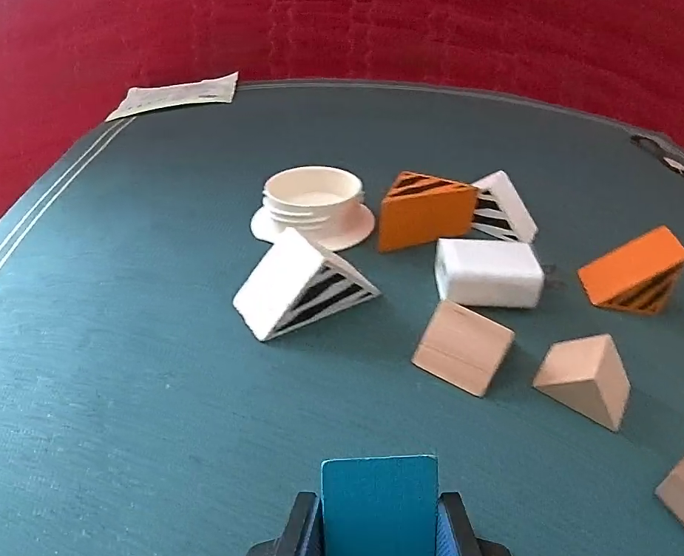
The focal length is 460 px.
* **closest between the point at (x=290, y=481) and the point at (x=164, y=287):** The point at (x=290, y=481)
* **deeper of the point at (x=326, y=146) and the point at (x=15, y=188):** The point at (x=15, y=188)
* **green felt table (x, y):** (x=85, y=400)
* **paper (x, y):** (x=177, y=95)
